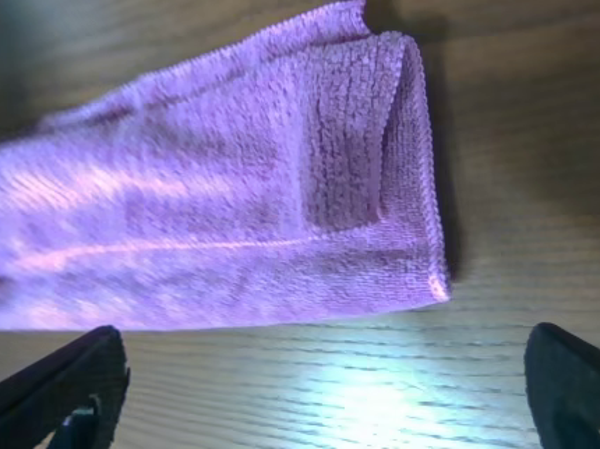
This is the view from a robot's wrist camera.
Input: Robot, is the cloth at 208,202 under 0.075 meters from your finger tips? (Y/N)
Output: N
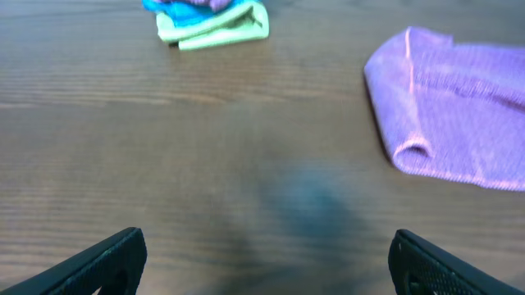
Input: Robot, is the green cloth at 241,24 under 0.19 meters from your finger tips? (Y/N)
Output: N
